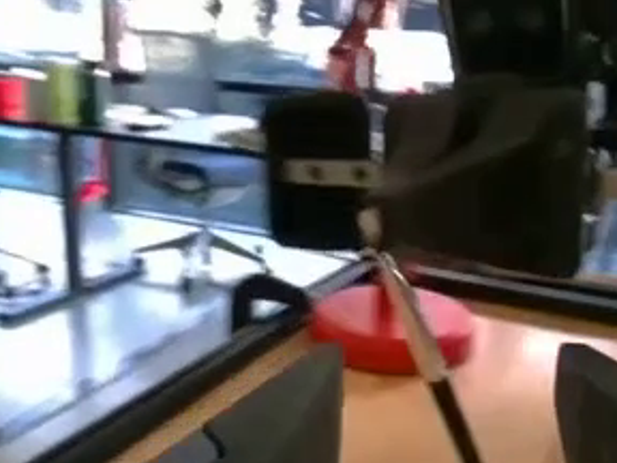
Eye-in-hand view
Operator: the camera and the surface at <163, 142> less than 68 inches apart?
Robot: no
Operator: Let me know the depth of the surface at <217, 359>. Give it in inches. Number only.
Robot: 21.4
Operator: What depth would a depth sensor at the camera report for the surface at <341, 176> in inches? Number only.
Robot: 10.5
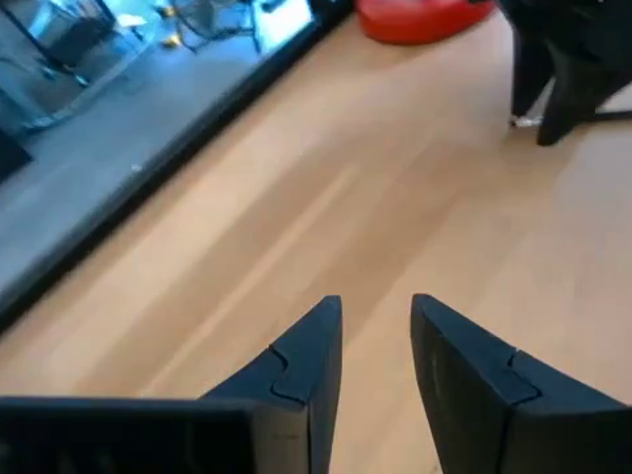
Operator: the camera and the surface at <504, 362> less than 2 inches apart?
Robot: no
Operator: Let me know the depth of the surface at <344, 428>. Give it in inches. Number only.
Robot: 8.6
Operator: What depth would a depth sensor at the camera report for the surface at <175, 104> in inches? Number only.
Robot: 88.5
